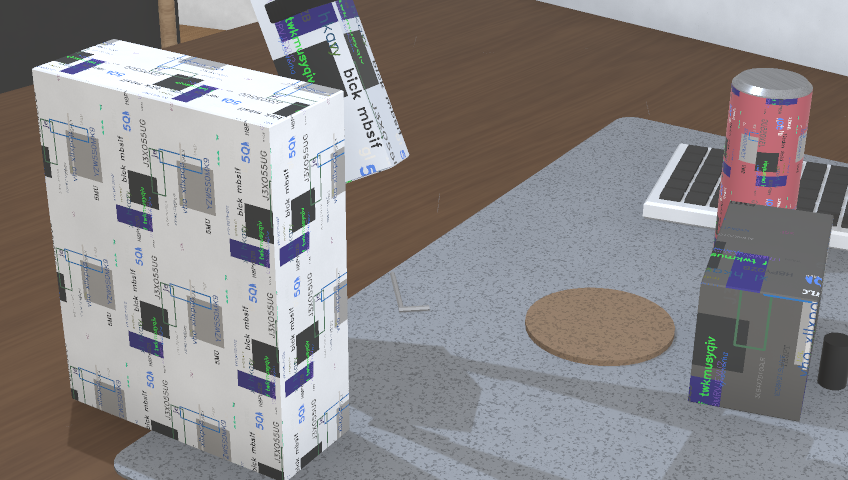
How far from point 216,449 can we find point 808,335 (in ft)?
1.092

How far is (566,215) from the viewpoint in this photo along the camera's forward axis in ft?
3.399

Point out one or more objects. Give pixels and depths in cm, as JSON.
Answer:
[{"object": "cap", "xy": [834, 362], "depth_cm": 80.7}, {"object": "box", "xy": [760, 310], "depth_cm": 76.3}]

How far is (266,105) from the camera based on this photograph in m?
0.663

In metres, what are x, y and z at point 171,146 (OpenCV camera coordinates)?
(-0.125, -0.046, 0.677)

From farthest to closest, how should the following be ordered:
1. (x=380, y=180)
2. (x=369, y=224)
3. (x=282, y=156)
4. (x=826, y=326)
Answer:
(x=380, y=180), (x=369, y=224), (x=826, y=326), (x=282, y=156)

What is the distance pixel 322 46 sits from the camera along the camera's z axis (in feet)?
2.388

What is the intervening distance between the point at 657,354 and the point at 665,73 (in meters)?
0.555

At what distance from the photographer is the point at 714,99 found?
1.277 meters

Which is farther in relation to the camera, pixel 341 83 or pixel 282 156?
pixel 341 83

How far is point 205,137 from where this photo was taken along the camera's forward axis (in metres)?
0.662

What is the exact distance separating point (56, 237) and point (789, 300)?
15.96 inches

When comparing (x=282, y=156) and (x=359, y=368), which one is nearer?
(x=282, y=156)

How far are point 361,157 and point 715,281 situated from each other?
212 millimetres

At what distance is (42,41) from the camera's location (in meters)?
2.256

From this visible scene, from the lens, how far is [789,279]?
772mm

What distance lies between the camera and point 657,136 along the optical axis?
1185 millimetres

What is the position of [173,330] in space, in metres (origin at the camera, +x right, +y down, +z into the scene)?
(-0.133, 0.048, 0.728)
